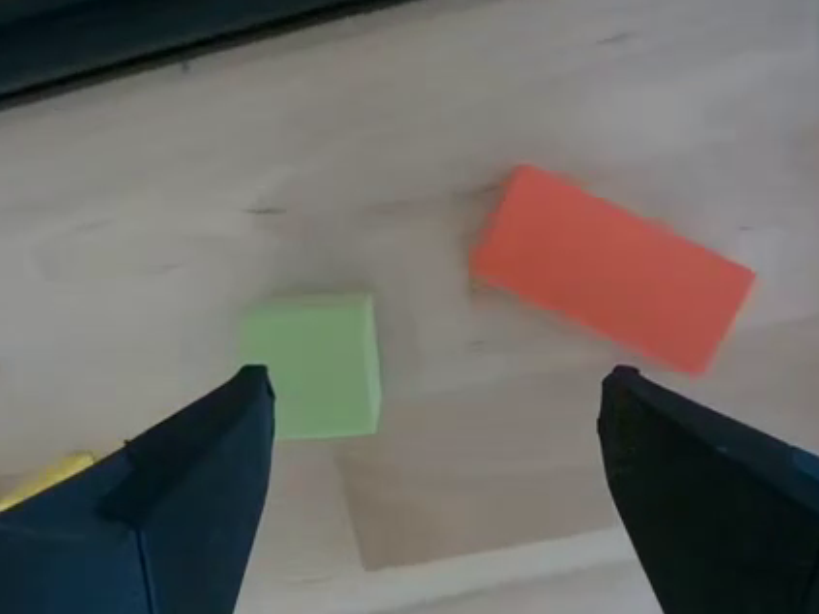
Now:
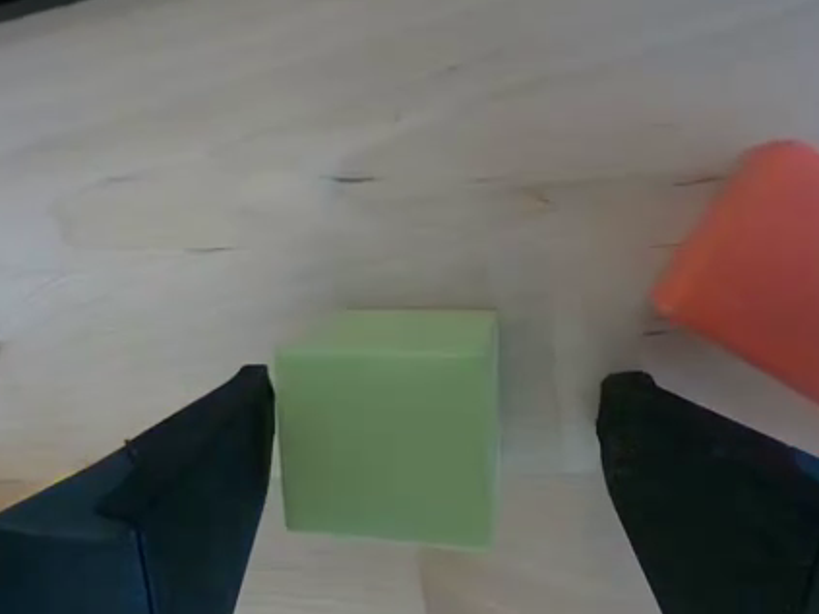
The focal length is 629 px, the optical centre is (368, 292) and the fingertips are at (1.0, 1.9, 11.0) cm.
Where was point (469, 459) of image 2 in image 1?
[361, 378]
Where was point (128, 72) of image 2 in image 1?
[90, 149]
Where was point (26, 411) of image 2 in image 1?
[16, 418]
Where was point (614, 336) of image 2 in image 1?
[448, 297]
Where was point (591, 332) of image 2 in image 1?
[433, 296]
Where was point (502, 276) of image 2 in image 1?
[372, 265]
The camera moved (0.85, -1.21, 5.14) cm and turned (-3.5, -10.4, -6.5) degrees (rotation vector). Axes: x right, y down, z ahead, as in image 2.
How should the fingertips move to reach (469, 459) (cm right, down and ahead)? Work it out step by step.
In image 1: (361, 378)
Lens distortion: small
Corrected for the turn = (361, 378) rotated by (3.5, 10.4, 6.5) degrees = (468, 345)
Parallax in y = 345 - 459 = -114 px
Pixels from centre = 345 - 292 = 53 px
Depth = (focal length × move down - pixels from centre × move ahead) / parallax = (629 × (-1.21) - 53 × 5.14) / (-114) = (-761.09 - 272.42) / (-114) = -1033.51 / (-114) = 9.1 cm
Right of the camera = (x - centre x) × depth / focal length = (469 - 368) × 9.1 / 629 = 1.5 cm
Down from the camera = (y - centre y) × depth / focal length = (459 - 292) × 9.1 / 629 = 2.4 cm
From the fingertips = (right, down, depth) - fingertips = (1.5, 2.4, 9.1) - (1.0, 1.9, 11.0) = (0.5, 0.5, -1.9) cm
Between the fingers? yes
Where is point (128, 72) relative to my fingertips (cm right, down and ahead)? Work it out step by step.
In image 1: (90, 149)
Lens distortion: small
Corrected for the turn = (90, 149) rotated by (3.5, 10.4, 6.5) degrees = (233, 94)
Parallax in x = 233 - 128 = 105 px
Pixels from centre = 233 - 368 = -135 px
Depth = (focal length × move right - pixels from centre × move ahead) / parallax = (629 × 0.85 - (-135) × 5.14) / 105 = (534.65 - (-693.9)) / 105 = 1228.55 / 105 = 11.7 cm
Right of the camera = (x - centre x) × depth / focal length = (128 - 368) × 11.7 / 629 = -4.5 cm
Down from the camera = (y - centre y) × depth / focal length = (72 - 292) × 11.7 / 629 = -4.1 cm
From the fingertips = (right, down, depth) - fingertips = (-4.5, -4.1, 11.7) - (1.0, 1.9, 11.0) = (-5.5, -6.0, 0.7) cm
Between the fingers? no
